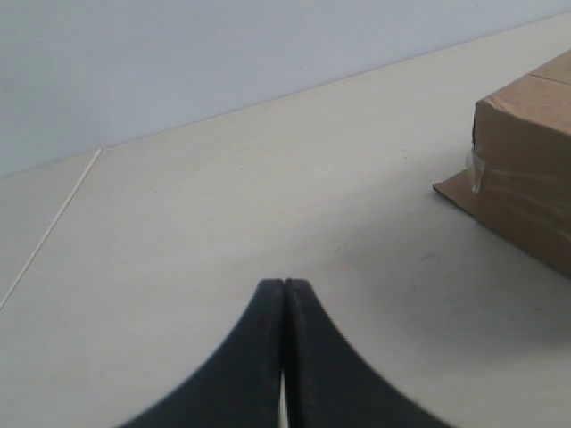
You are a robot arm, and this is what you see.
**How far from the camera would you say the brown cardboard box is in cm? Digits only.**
28.3

